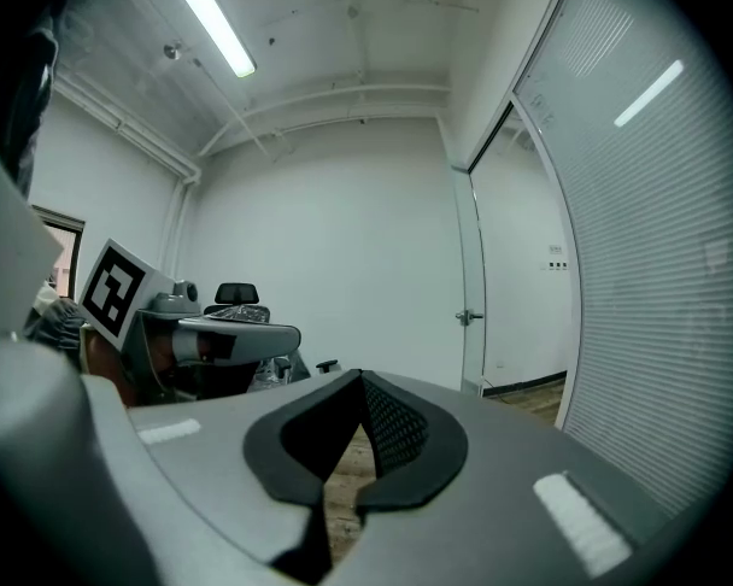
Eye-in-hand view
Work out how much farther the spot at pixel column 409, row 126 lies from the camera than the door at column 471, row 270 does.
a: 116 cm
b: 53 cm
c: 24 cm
c: 24 cm
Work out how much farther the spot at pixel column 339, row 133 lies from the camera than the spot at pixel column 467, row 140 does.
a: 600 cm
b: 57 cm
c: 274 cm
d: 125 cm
b: 57 cm
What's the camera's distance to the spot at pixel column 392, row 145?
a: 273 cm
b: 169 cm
b: 169 cm
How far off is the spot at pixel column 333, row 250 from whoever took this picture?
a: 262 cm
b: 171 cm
b: 171 cm
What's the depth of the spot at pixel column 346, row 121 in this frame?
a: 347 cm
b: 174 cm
b: 174 cm
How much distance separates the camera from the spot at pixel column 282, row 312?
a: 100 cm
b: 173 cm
b: 173 cm
